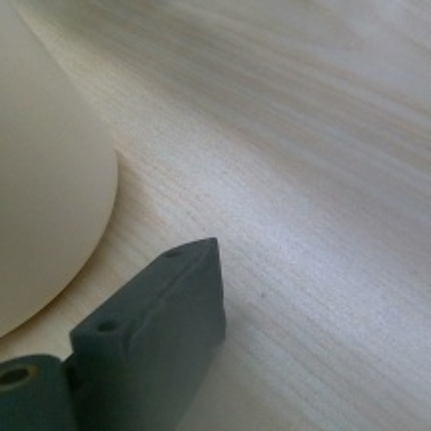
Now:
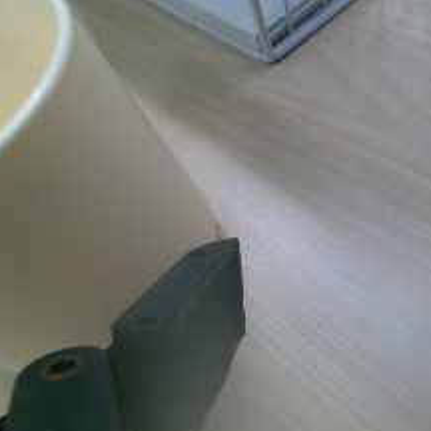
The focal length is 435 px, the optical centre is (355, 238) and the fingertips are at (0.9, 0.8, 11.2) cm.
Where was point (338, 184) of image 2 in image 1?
[292, 116]
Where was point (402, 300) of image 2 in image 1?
[376, 261]
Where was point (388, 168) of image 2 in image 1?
[357, 98]
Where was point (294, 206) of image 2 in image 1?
[232, 143]
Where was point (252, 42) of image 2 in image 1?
out of view
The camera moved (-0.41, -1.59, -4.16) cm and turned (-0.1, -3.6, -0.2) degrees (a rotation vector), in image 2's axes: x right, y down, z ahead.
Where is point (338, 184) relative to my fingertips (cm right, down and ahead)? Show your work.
In image 1: (292, 116)
Lens distortion: small
Without the rotation = (292, 116) rotated by (0.1, 3.6, 0.2) degrees = (320, 116)
Shift in y = 116 − 184 = -68 px
Pixels from centre = 116 − 238 = -122 px
Depth = (focal length × move down − pixels from centre × move ahead) / shift = (435 × (-1.59) − (-122) × (-4.16)) / (-68) = (-691.65 − 507.52) / (-68) = -1199.17 / (-68) = 17.6 cm
Right of the camera = (x − centre x) × depth / focal length = (338 − 355) × 17.6 / 435 = -0.7 cm
Down from the camera = (y − centre y) × depth / focal length = (184 − 238) × 17.6 / 435 = -2.2 cm
Offset = (right, down, depth) − fingertips = (-0.7, -2.2, 17.6) − (0.9, 0.8, 11.2) = (-1.6, -3.0, 6.4) cm
Would the fingertips close on that exact spot? no
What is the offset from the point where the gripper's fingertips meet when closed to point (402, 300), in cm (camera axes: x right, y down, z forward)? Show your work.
In image 1: (376, 261)
Lens distortion: small
Without the rotation = (376, 261) rotated by (0.1, 3.6, 0.2) degrees = (403, 260)
Shift in y = 260 − 300 = -40 px
Pixels from centre = 260 − 238 = 22 px
Depth = (focal length × move down − pixels from centre × move ahead) / shift = (435 × (-1.59) − 22 × (-4.16)) / (-40) = (-691.65 − (-91.52)) / (-40) = -600.13 / (-40) = 15.0 cm
Right of the camera = (x − centre x) × depth / focal length = (402 − 355) × 15.0 / 435 = 1.6 cm
Down from the camera = (y − centre y) × depth / focal length = (300 − 238) × 15.0 / 435 = 2.1 cm
Offset = (right, down, depth) − fingertips = (1.6, 2.1, 15.0) − (0.9, 0.8, 11.2) = (0.7, 1.3, 3.8) cm
Would the fingertips close on that exact spot? no
